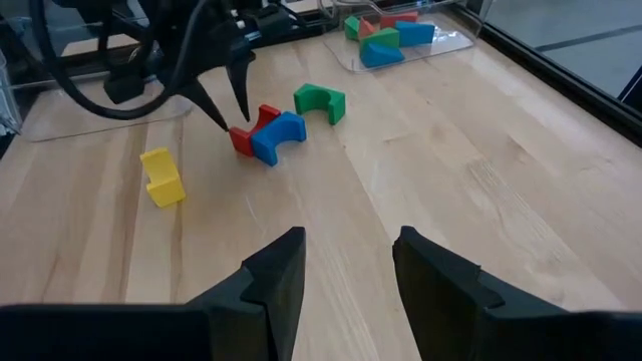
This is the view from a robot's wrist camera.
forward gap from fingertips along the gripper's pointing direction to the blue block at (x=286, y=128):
11.2 inches.
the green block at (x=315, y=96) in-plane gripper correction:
0.9 inches to the left, then 0.4 inches up.
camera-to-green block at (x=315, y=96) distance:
16.5 inches.
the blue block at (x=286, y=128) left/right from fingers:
2.2 inches to the left.
